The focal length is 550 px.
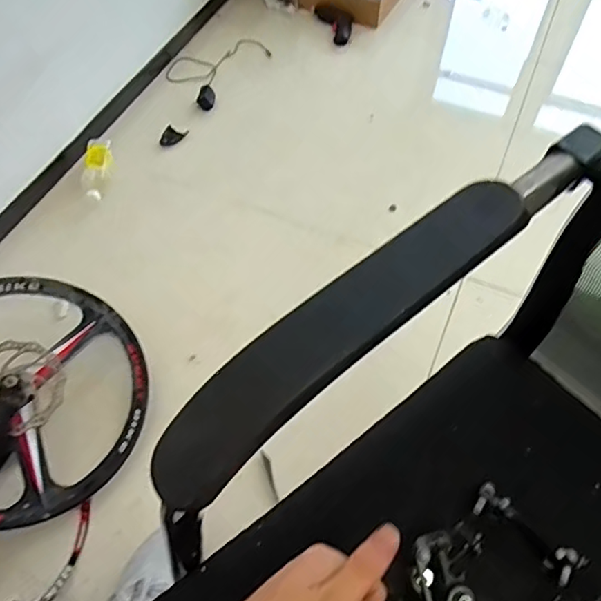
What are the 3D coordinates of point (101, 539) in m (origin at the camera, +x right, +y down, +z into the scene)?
(-0.298, 0.358, 0.832)

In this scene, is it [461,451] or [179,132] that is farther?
[179,132]

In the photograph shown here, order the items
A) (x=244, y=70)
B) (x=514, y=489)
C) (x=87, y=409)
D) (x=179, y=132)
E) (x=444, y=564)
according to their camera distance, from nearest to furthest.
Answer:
1. (x=444, y=564)
2. (x=514, y=489)
3. (x=87, y=409)
4. (x=179, y=132)
5. (x=244, y=70)

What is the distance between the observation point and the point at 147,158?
1.283m

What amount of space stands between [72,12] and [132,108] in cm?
27.9

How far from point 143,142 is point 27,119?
25.7 centimetres

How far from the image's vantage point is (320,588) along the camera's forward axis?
322 millimetres

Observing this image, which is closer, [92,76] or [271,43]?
[92,76]

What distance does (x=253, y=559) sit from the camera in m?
0.418

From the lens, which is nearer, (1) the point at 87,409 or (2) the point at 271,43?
(1) the point at 87,409

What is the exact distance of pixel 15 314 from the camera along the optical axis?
100.5 cm

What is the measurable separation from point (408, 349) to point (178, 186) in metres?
0.619

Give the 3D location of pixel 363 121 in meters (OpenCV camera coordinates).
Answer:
(0.157, -0.450, 1.390)

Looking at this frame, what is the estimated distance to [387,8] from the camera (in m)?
1.660

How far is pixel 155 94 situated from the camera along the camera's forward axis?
1433 millimetres

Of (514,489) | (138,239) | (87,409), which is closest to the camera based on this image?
(514,489)

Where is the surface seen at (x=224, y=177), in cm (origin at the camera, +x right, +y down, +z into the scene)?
(-17.5, -28.5, 128.1)

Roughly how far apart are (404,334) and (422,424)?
2.043ft

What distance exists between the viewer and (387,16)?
1.661m

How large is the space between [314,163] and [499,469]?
97.3 cm

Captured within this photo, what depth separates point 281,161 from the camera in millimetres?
1317

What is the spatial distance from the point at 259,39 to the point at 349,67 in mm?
273

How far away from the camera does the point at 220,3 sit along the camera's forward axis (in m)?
1.615
